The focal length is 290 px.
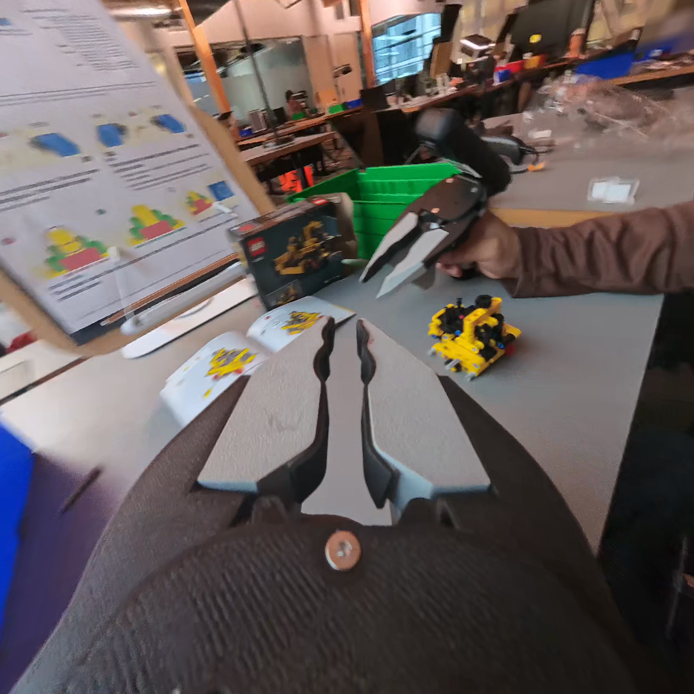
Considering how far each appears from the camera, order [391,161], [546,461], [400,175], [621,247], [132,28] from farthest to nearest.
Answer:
[132,28] → [391,161] → [400,175] → [621,247] → [546,461]

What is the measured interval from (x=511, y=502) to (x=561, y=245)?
0.35m

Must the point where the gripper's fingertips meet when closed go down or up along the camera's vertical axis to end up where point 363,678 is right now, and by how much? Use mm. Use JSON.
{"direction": "down", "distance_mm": 58}

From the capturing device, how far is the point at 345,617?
4.3 centimetres

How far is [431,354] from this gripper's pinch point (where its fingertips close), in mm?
181

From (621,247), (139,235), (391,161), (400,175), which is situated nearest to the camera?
(621,247)

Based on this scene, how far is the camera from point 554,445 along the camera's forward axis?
0.21 metres

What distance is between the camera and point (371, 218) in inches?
17.67

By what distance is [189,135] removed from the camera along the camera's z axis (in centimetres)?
40.2

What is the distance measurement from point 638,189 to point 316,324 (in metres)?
0.64

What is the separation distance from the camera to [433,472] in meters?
0.07

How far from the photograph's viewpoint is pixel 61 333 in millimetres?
305

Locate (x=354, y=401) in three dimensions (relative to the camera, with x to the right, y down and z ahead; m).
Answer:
(0.007, 0.052, 0.281)

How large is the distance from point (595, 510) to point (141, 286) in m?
0.47

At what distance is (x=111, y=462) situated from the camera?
0.915 feet

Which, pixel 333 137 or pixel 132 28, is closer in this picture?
pixel 333 137

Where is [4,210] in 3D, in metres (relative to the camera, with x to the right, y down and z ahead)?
(-0.340, -0.136, 0.289)

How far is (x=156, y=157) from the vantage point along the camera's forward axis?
375 millimetres

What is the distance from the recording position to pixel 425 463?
6.8 centimetres

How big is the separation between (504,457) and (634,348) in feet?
0.98

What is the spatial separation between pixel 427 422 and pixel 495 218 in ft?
1.09

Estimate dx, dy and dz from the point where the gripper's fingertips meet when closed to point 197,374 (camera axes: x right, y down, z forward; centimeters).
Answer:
(-16.8, 4.6, 17.6)

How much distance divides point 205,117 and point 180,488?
0.54 m

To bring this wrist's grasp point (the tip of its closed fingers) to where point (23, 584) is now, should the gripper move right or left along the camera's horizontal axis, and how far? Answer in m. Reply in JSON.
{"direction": "left", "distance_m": 0.231}

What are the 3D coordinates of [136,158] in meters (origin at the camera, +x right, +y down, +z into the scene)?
(-0.261, -0.234, 0.361)

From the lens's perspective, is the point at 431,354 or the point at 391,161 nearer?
the point at 431,354

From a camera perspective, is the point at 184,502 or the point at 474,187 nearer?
the point at 184,502
